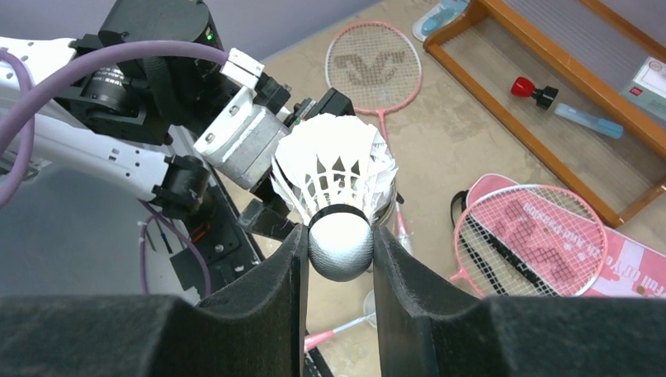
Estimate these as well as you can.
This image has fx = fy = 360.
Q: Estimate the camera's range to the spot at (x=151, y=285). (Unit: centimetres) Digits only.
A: 60.2
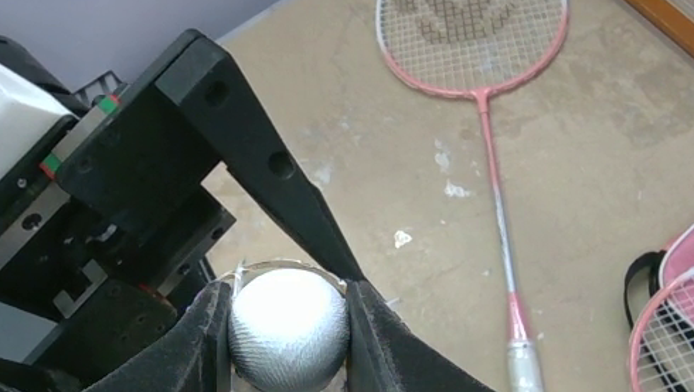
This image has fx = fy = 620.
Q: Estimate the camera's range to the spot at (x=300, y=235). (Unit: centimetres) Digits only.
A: 20.5
